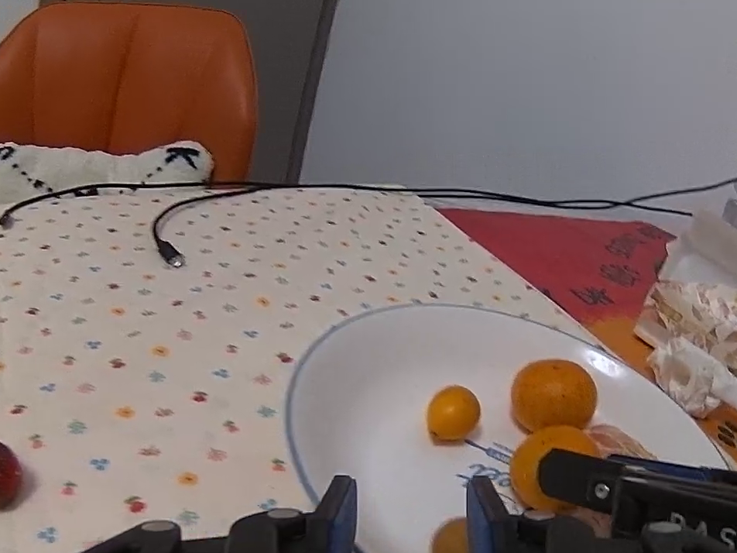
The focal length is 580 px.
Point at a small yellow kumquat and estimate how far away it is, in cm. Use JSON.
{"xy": [454, 413], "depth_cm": 26.0}
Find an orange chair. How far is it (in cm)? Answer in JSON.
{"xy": [111, 84], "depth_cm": 71.2}
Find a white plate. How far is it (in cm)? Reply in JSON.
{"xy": [359, 394], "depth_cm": 25.7}
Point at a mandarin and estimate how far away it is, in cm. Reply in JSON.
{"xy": [554, 396], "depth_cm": 27.1}
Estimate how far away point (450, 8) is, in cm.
116.2
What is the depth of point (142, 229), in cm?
38.7
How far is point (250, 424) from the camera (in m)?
0.253
